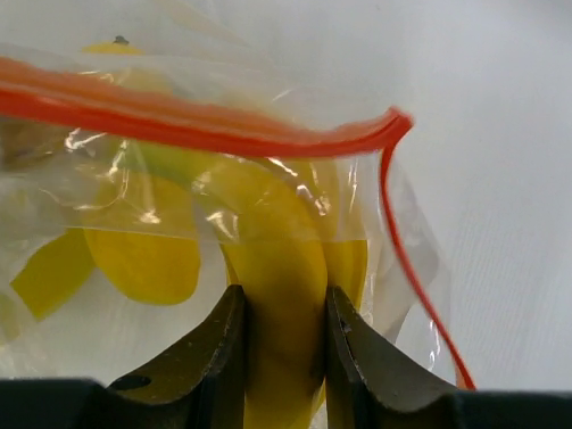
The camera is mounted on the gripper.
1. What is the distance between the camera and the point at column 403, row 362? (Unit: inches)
Somewhere near 3.3 in.
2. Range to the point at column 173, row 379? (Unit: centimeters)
About 7.5 cm.
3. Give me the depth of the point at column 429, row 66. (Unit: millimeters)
The depth is 258 mm.
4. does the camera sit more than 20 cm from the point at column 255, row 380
No.
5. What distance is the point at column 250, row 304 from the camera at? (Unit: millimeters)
Around 128 mm.
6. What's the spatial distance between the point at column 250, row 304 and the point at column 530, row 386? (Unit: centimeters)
24.7 cm or so.
